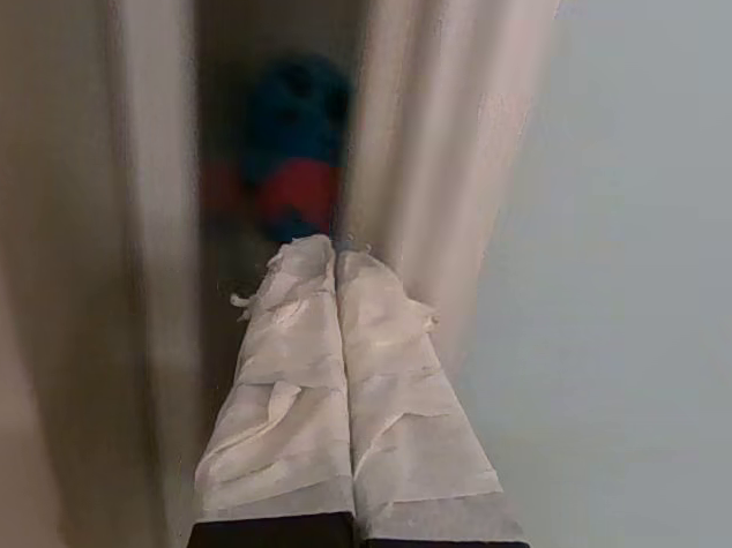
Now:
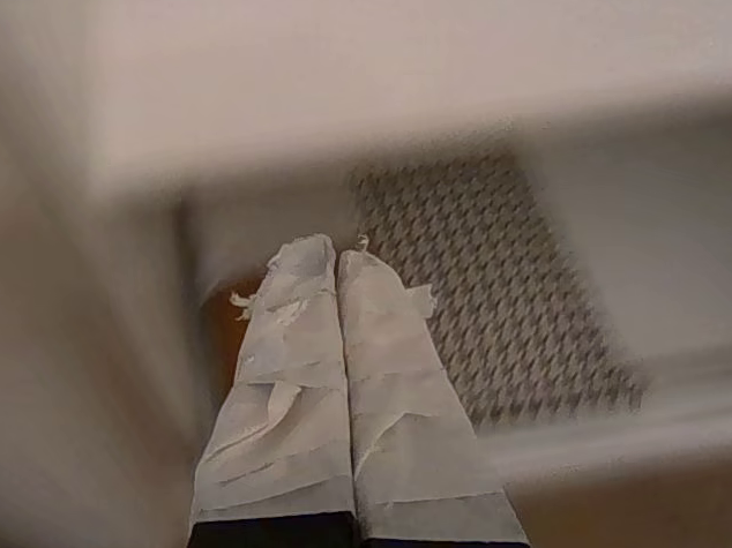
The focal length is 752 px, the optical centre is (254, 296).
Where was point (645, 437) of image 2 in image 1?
out of view
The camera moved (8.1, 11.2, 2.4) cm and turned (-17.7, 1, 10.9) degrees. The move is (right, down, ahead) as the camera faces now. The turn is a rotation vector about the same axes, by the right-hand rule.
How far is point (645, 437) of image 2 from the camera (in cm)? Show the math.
Match in image 1: out of view, so can't triangulate
Estimated depth ≈ 80.3 cm
